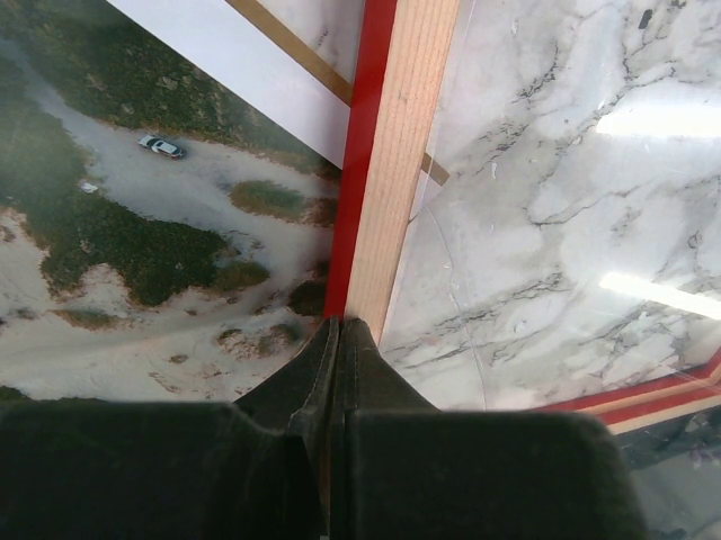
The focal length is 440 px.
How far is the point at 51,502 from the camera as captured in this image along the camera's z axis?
3.0cm

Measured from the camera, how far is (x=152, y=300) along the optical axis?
138 millimetres

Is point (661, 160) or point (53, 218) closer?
point (53, 218)

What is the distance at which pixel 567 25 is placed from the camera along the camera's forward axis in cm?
13.8

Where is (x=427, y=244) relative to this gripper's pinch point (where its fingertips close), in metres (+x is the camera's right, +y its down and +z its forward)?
(0.031, -0.031, 0.021)

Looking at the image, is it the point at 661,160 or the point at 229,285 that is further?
the point at 661,160

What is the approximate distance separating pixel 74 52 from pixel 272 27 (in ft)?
0.145

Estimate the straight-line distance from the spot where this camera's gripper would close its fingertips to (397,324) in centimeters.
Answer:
4.6

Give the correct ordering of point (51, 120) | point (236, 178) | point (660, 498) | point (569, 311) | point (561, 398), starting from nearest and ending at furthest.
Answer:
point (51, 120), point (236, 178), point (569, 311), point (561, 398), point (660, 498)

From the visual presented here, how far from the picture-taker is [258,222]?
0.443ft

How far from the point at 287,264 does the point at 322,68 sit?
6.2cm

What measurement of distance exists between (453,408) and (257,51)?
0.669 ft

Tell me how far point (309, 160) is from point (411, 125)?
33 mm

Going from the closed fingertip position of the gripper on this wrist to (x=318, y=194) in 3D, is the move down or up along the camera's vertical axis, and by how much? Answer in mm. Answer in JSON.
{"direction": "up", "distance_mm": 44}

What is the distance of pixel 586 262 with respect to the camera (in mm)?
211

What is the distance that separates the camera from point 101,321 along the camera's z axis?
0.446 feet

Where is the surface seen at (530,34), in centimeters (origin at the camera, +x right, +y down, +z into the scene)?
(5.2, -7.5, 13.5)

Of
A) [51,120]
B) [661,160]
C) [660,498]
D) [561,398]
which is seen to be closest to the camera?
[51,120]

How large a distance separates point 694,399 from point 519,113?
0.300 m

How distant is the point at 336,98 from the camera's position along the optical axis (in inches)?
4.80

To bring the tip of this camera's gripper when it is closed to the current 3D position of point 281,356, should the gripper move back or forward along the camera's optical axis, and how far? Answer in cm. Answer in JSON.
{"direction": "forward", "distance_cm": 2.3}

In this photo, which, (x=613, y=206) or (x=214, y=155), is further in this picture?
(x=613, y=206)

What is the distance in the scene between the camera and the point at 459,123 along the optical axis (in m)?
0.145

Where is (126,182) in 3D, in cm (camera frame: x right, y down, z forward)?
(-6.2, -2.4, 11.5)

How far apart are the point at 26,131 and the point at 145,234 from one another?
36 mm

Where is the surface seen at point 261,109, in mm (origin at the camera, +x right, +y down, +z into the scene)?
(-27, -44, 116)

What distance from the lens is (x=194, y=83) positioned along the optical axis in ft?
0.352
